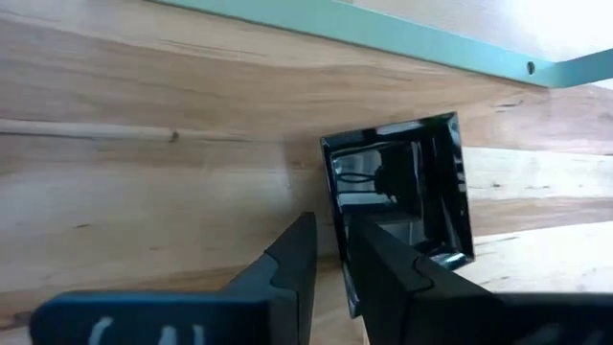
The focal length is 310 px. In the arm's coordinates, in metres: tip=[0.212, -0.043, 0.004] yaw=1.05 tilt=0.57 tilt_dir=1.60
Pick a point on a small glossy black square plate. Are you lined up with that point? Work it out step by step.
Small glossy black square plate: at (397, 187)
Spot straight below the gripper: (320, 223)
Gap right in the image ~ 0.022 m
Gap up in the image ~ 0.015 m
Image right, in the arm's axes = (cos(yaw), sin(yaw)) = (cos(1.05), sin(1.05)) = (0.498, 0.867)
Image up, in the arm's axes = (-sin(yaw), cos(yaw)) = (-0.867, 0.498)
Move = gap right * image right + gap up * image up = 0.022 * (0.498, 0.867) + 0.015 * (-0.867, 0.498) = (-0.002, 0.027) m
New position = tip + move = (0.212, -0.043) + (-0.002, 0.027) = (0.210, -0.016) m
Length of the move = sqrt((-0.002)**2 + 0.027**2) = 0.027 m
Lined up (within 0.02 m)? 0.027 >= 0.02, so no
